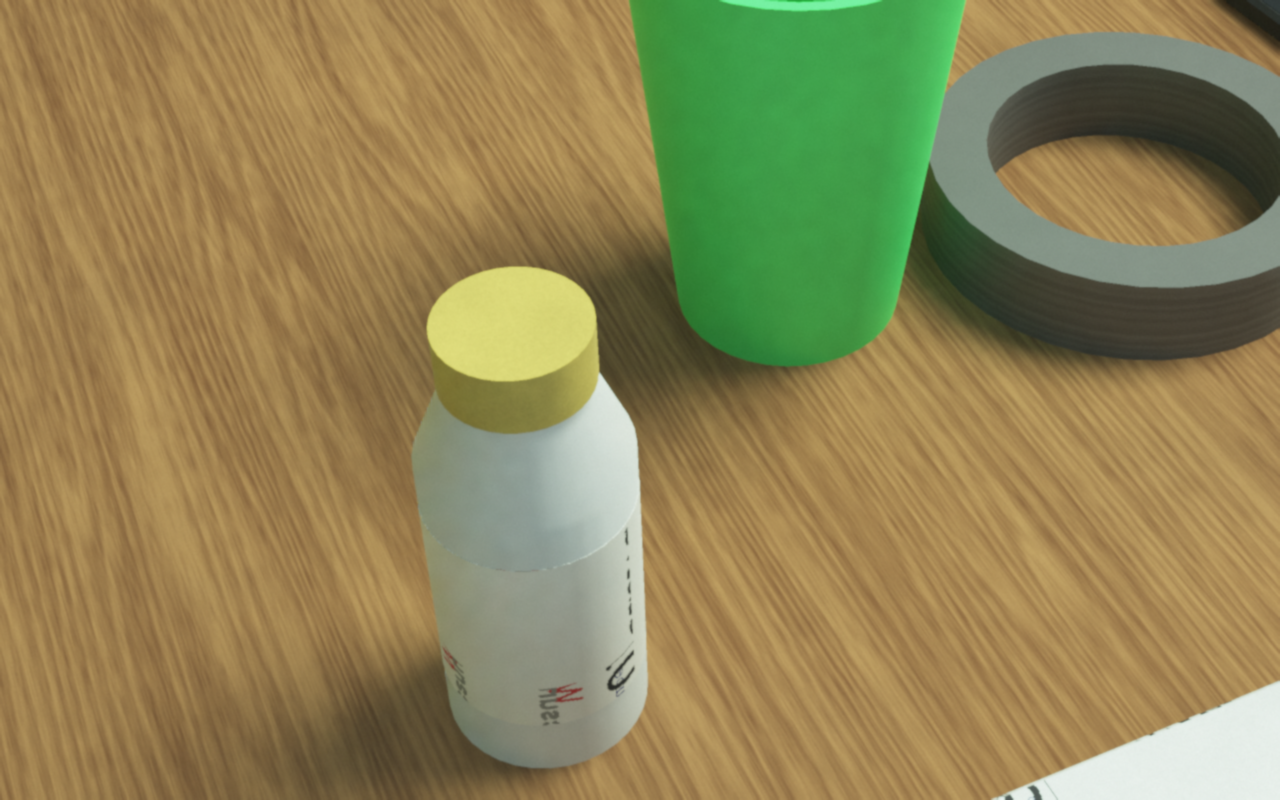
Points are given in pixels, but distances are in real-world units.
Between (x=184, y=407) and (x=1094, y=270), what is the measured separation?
0.737 feet

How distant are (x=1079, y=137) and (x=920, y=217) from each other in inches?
2.29

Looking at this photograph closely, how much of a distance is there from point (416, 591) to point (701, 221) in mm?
109

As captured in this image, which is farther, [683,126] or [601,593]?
[683,126]

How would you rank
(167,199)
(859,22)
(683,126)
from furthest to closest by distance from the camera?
1. (167,199)
2. (683,126)
3. (859,22)

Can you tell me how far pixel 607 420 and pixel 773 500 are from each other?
0.11 metres

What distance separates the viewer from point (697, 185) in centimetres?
46.1

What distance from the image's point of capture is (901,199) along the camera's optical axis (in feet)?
1.53

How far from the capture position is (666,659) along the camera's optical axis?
434mm

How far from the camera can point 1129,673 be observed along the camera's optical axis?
0.43 meters

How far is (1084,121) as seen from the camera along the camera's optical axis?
0.56 meters

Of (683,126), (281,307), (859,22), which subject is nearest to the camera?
(859,22)

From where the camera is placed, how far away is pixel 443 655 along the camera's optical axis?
410 millimetres

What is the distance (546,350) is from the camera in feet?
1.15

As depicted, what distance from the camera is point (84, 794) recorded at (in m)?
0.41

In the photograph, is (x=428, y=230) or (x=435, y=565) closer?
(x=435, y=565)

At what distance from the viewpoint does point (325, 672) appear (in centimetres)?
43.4

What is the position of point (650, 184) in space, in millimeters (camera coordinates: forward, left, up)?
(551, -3, 59)

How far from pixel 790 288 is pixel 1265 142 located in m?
0.14

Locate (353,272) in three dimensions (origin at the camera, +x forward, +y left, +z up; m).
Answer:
(0.528, 0.075, 0.034)

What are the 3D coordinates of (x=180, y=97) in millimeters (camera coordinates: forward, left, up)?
(586, 134, 88)
